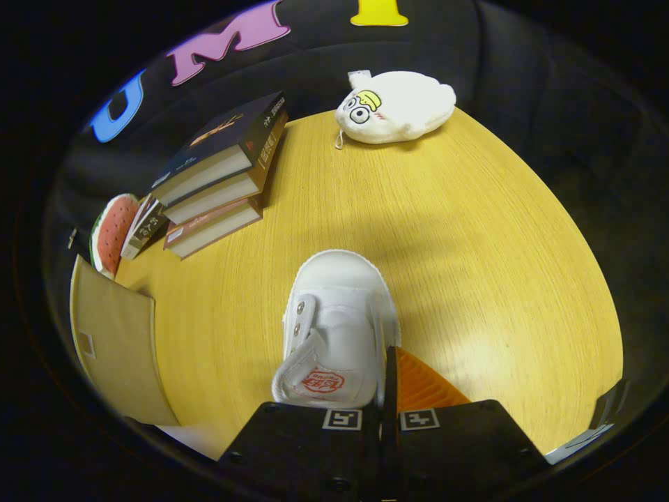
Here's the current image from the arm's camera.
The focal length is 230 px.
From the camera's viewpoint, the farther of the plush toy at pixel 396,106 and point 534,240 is the plush toy at pixel 396,106.
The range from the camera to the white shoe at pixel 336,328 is 15.2 cm.
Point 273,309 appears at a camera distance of 22.0 cm.
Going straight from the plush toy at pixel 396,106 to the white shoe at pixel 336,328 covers 30.7 cm.
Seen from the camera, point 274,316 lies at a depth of 21.5 cm.
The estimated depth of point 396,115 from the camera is 24.6 cm.
